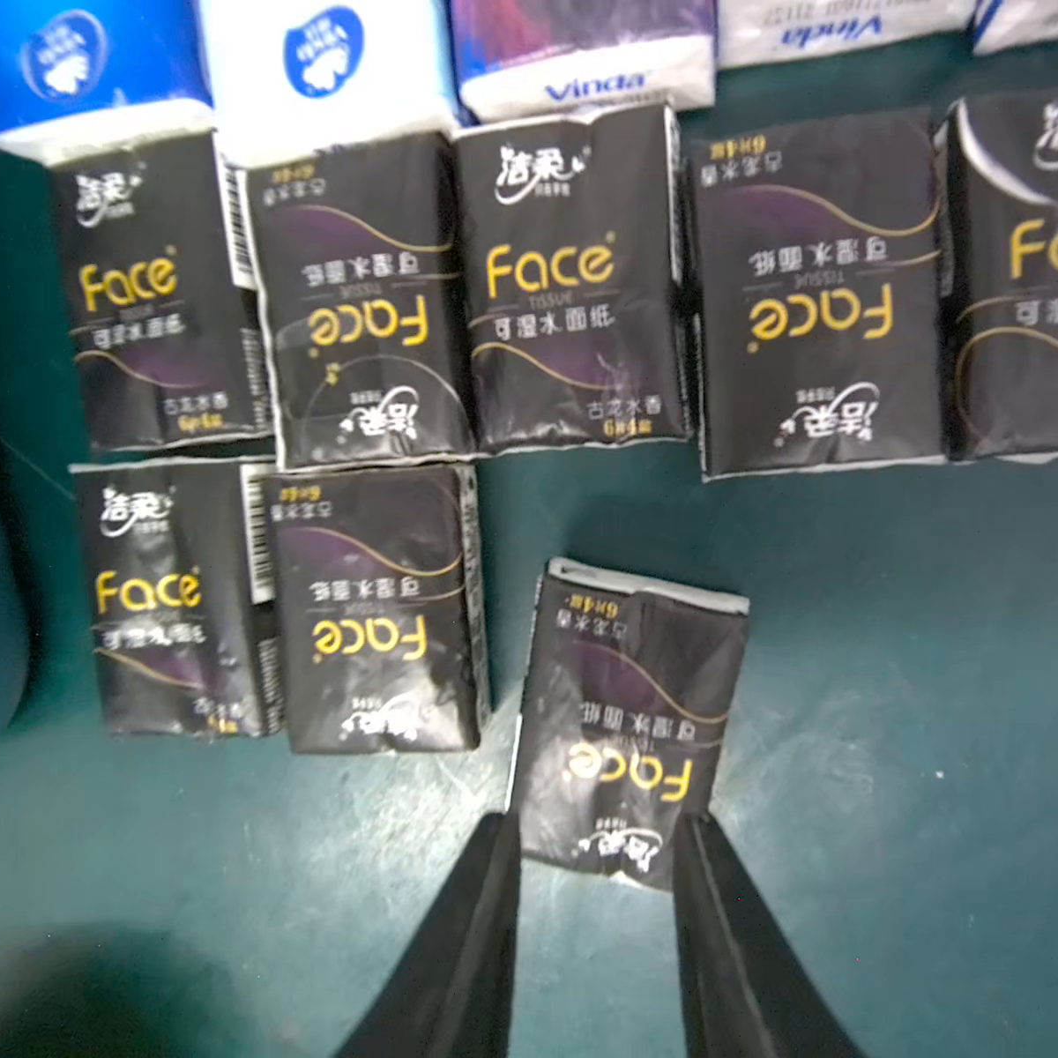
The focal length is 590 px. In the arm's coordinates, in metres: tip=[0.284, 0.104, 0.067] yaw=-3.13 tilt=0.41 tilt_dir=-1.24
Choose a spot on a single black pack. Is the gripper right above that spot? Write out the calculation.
Single black pack: pixel (626, 724)
Where the gripper would land: (597, 755)
Gap right in the image ≈ 0.006 m
Gap up in the image ≈ 0.007 m
Image right, in the arm's axes = (cos(yaw), sin(yaw)) = (cos(-3.13), sin(-3.13)) = (-1.000, -0.012)
Image up, in the arm's axes = (-sin(yaw), cos(yaw)) = (0.012, -1.000)
Move = gap right · image right + gap up · image up = 0.006 · (-1.000, -0.012) + 0.007 · (0.012, -1.000) = (-0.006, -0.007) m
Goal = tip + move = (0.284, 0.104) + (-0.006, -0.007) = (0.278, 0.097) m
Length of the move = √((-0.006)² + (-0.007)²) = 0.009 m
Lined up (within 0.02 m)? 0.009 < 0.02, so yes
